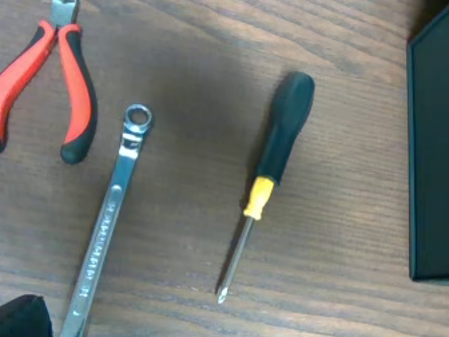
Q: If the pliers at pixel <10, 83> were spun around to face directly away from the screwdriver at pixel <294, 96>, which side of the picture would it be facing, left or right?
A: left
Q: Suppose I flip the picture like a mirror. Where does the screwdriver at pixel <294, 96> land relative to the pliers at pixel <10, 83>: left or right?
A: left
